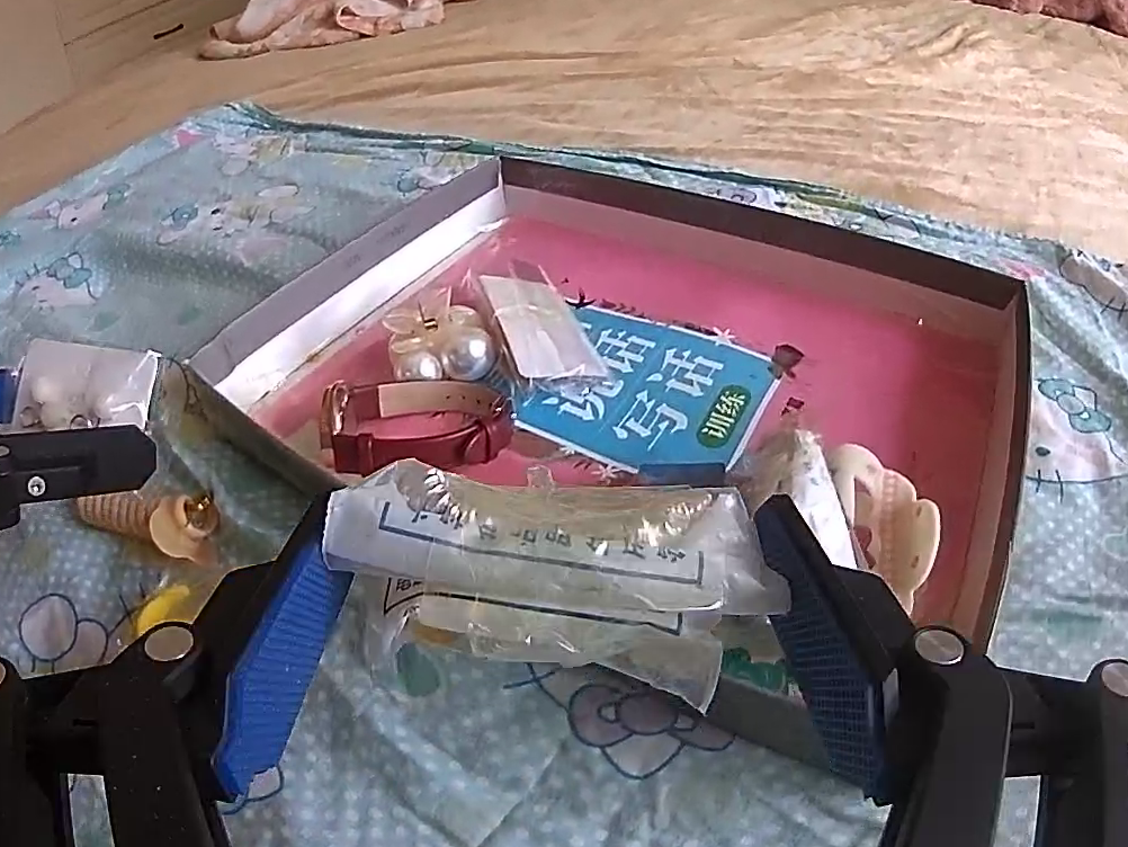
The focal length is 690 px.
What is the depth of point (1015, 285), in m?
0.265
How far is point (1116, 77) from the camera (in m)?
0.677
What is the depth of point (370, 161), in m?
0.512
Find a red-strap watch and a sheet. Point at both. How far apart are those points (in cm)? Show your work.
Red-strap watch: at (349, 407), depth ~ 24.8 cm
Sheet: at (900, 91), depth ~ 58.2 cm
Offset in the image plane ~ 48.6 cm
Depth offset = 58.2 - 24.8 = 33.4 cm
Straight-line distance = sqrt(offset in the image plane**2 + depth offset**2) = sqrt(48.6**2 + 33.4**2) = 59.0 cm
